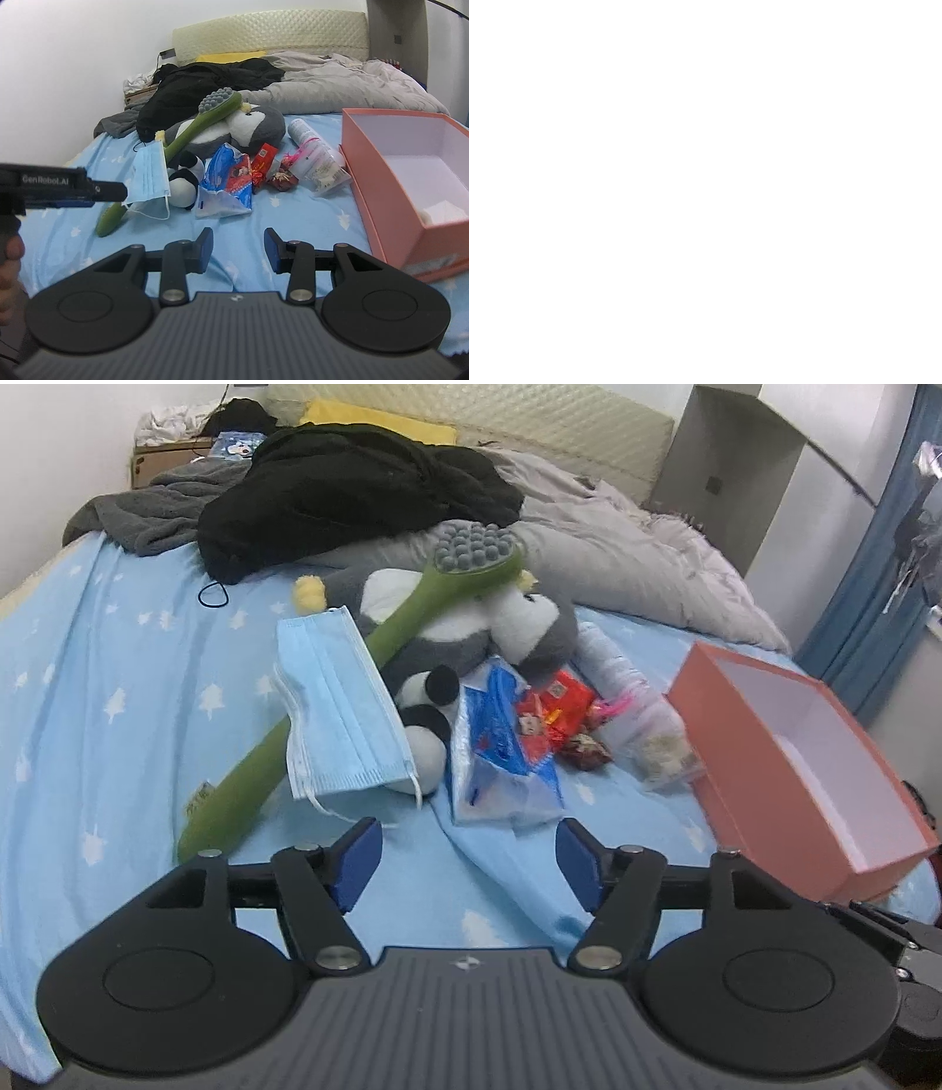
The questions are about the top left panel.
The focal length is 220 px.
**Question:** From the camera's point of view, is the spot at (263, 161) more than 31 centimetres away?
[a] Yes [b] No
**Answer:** a

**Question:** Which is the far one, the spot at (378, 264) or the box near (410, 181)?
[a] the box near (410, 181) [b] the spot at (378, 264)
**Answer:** a

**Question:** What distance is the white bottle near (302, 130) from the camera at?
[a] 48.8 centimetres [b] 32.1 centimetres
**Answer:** a

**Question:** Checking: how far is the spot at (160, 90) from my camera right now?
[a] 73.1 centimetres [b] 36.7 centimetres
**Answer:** a

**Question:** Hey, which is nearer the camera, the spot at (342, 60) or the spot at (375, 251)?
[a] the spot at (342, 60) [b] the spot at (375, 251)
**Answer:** b

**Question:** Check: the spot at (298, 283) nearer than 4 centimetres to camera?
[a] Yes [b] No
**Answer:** b

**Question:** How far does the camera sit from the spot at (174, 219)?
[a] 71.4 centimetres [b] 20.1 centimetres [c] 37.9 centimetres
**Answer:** c

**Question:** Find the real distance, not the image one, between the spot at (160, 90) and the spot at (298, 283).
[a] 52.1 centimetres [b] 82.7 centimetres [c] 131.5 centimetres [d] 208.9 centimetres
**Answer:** b

